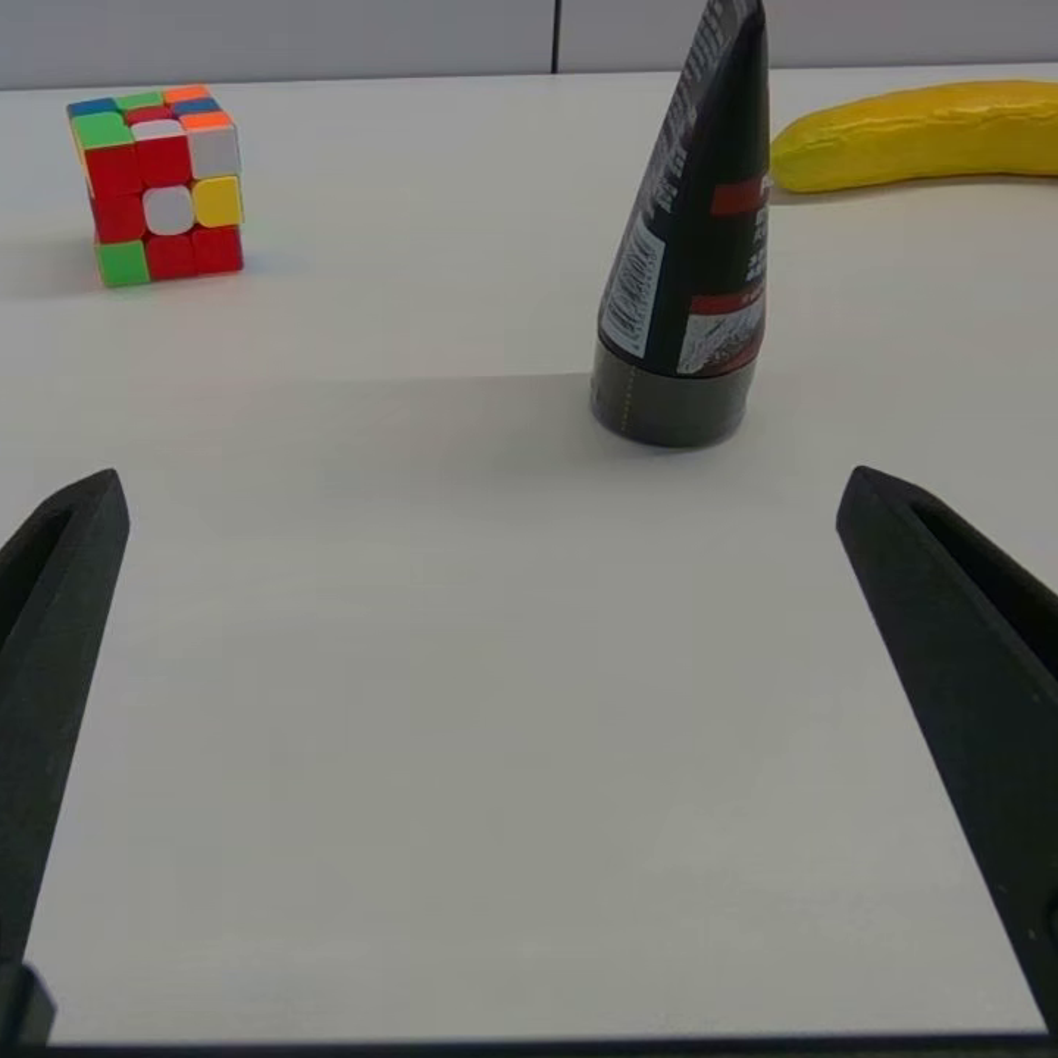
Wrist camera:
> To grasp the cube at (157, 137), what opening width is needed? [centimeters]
I'd estimate 5.6 cm.
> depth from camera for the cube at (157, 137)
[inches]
Around 13.4 in.
